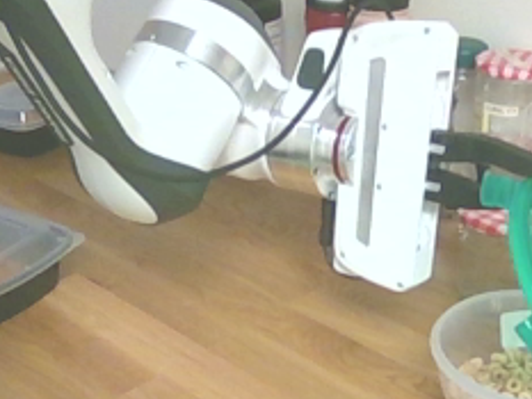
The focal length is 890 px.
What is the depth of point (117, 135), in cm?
57.6
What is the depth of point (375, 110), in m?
0.656
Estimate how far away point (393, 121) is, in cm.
64.7
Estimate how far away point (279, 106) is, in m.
0.684
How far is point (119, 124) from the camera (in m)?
0.574
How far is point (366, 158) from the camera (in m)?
0.672
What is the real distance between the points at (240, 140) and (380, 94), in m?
0.123
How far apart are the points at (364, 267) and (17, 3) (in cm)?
32.3
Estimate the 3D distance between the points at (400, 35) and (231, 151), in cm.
17.0
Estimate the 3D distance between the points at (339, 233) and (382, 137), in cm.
8.7
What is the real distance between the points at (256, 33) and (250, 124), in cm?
7.1
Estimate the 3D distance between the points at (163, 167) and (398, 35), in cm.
18.8
